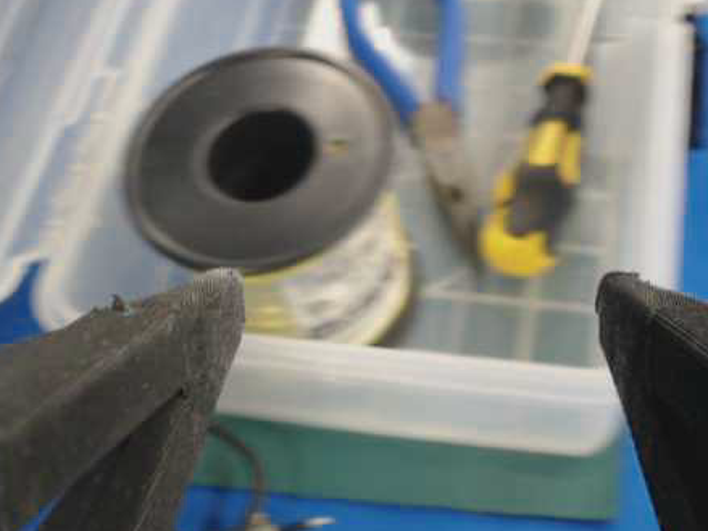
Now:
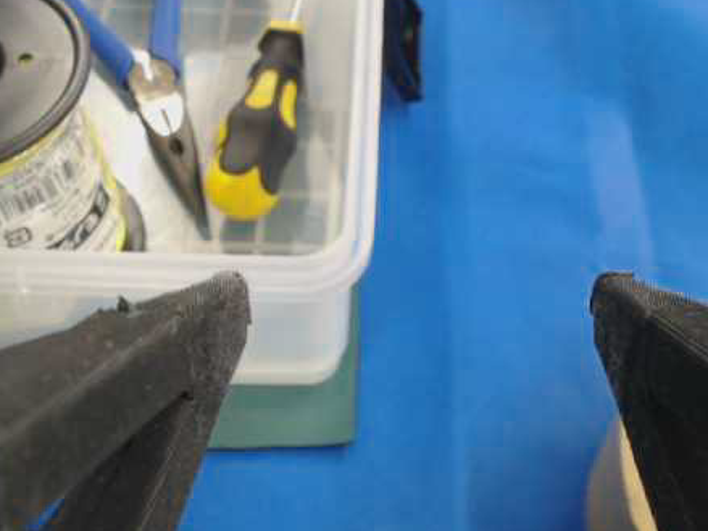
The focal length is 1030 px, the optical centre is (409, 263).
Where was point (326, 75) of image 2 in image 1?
[608, 123]
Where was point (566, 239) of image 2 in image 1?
out of view
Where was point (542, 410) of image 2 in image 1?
out of view
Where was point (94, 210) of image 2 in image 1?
[385, 277]
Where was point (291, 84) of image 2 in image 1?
[574, 135]
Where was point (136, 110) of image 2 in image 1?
[417, 150]
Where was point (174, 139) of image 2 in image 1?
[454, 188]
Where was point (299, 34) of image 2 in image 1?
[583, 78]
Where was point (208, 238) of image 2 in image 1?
[481, 291]
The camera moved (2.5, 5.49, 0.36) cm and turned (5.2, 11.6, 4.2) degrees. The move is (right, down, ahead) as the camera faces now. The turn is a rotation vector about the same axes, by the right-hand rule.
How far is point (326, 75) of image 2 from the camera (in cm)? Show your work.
Match in image 1: (608, 123)
Lens distortion: small
Corrected for the turn = (608, 123) rotated by (-5.2, -11.6, -4.2) degrees = (389, 213)
Parallax in y = 213 - 75 = 138 px
Pixels from centre = 213 - 263 = -50 px
Depth = (focal length * move down - pixels from centre * move ahead) / parallax = (1030 * 5.49 - (-50) * 0.36) / 138 = (5654.7 - (-18)) / 138 = 5672.7 / 138 = 41.1 cm
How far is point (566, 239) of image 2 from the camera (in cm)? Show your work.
Match in image 1: out of view, so can't triangulate
Depth: about 39.3 cm
